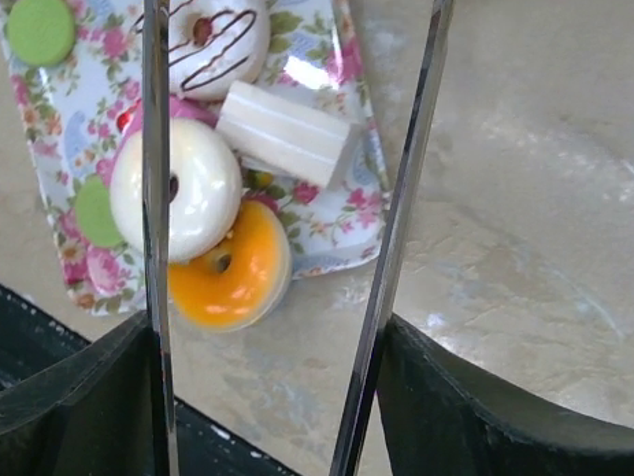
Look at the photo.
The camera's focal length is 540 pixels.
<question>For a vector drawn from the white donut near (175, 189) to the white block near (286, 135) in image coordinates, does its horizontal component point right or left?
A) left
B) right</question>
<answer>B</answer>
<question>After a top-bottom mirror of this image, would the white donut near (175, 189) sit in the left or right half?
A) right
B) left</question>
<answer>B</answer>
